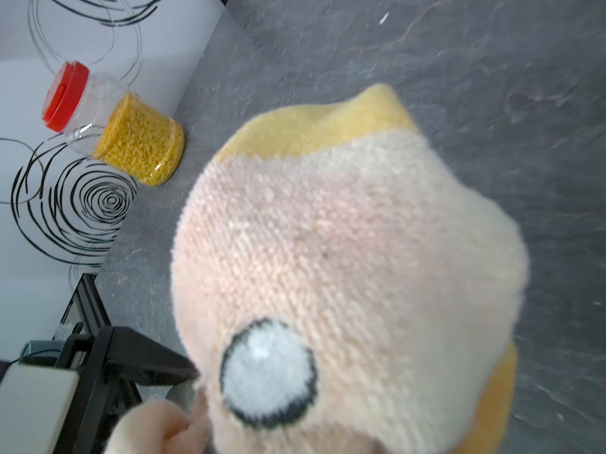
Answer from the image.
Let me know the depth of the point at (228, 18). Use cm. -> The point at (228, 18) appears at a camera distance of 56.8 cm.
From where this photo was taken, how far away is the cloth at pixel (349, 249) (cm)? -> Measured from the camera, the cloth at pixel (349, 249) is 5.9 cm away.
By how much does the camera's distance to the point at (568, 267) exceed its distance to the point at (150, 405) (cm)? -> Seen from the camera, the point at (568, 267) lies further off than the point at (150, 405) by about 11.5 cm.
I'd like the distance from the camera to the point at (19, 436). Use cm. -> The range from the camera to the point at (19, 436) is 7.1 cm.
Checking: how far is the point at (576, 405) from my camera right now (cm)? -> Seen from the camera, the point at (576, 405) lies at a depth of 17.6 cm.
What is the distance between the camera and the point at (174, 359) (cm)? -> As far as I can tell, the point at (174, 359) is 16.6 cm from the camera.
